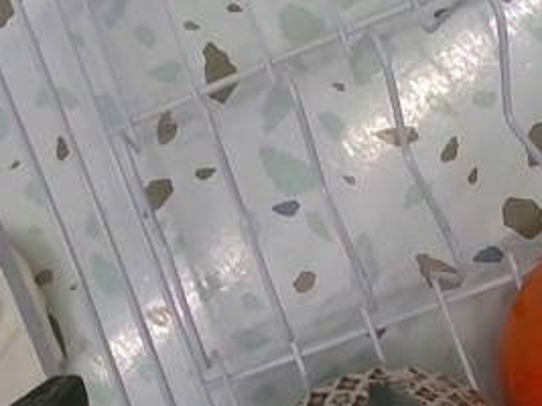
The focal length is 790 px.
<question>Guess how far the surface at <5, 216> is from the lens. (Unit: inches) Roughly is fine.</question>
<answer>About 14 in</answer>
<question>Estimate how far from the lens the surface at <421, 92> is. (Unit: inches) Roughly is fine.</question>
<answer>About 13 in</answer>
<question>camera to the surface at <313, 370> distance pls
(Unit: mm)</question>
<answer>About 333 mm</answer>
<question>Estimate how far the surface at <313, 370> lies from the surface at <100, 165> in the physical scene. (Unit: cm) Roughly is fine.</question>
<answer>About 13 cm</answer>
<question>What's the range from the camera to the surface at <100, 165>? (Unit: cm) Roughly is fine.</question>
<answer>About 35 cm</answer>
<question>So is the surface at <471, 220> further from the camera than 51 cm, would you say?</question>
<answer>No</answer>
